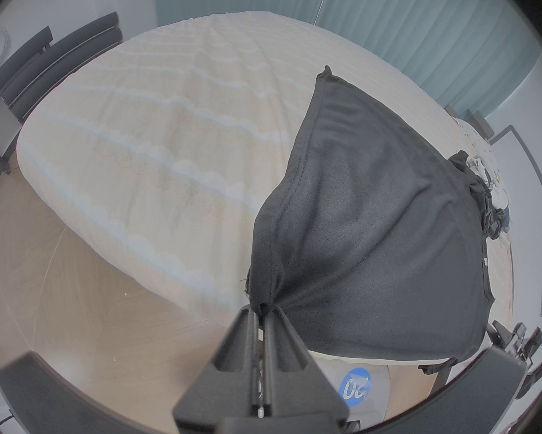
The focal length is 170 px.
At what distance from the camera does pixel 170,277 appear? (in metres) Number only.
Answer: 0.110
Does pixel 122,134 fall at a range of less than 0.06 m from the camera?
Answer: no
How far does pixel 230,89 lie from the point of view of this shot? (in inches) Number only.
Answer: 7.4
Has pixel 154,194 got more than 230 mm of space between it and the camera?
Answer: no
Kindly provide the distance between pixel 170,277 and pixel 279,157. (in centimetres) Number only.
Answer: 14.5
